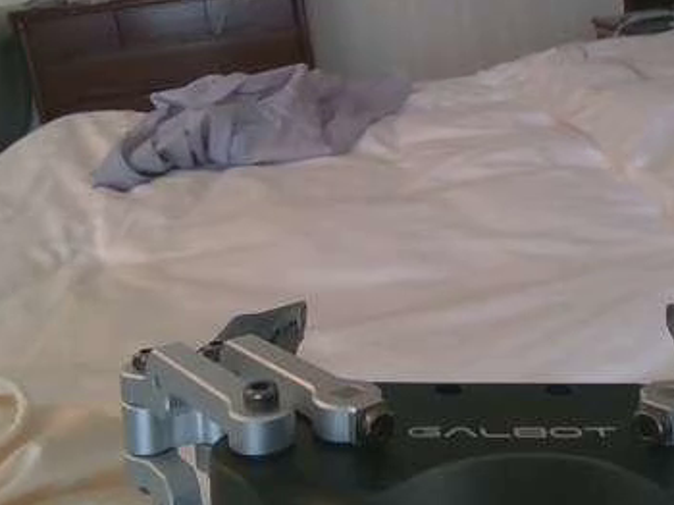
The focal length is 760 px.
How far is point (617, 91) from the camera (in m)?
1.14
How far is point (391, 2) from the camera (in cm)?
368.6
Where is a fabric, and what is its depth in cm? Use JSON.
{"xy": [285, 114], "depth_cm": 127.4}
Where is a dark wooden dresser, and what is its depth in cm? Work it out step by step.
Position in the image: (97, 56)
Edge pixels: (29, 65), (306, 30)
Span in the image = √((306 - 29)² + (65 - 30)²) = 279 px
True span ≈ 112.3 cm
Depth = focal length · true span / span in the image = 760 · 112.3 / 279 = 305.9 cm
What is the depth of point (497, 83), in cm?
173.4
